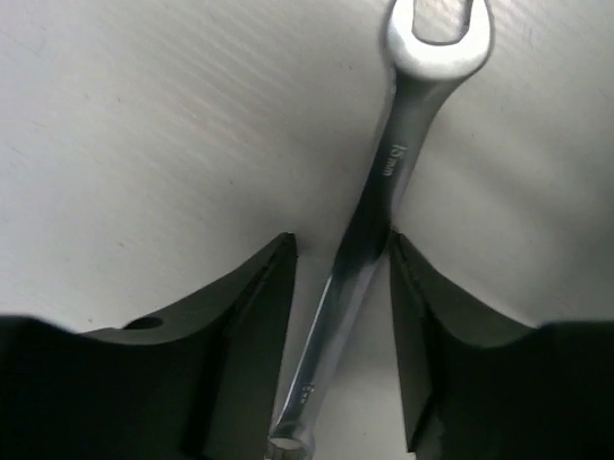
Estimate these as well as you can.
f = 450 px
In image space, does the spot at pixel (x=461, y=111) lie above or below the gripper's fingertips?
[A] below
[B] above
[B]
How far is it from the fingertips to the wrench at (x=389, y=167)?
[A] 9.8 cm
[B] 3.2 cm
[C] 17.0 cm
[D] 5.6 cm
[B]
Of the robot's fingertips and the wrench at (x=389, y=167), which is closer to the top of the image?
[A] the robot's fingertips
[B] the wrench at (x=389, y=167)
[B]
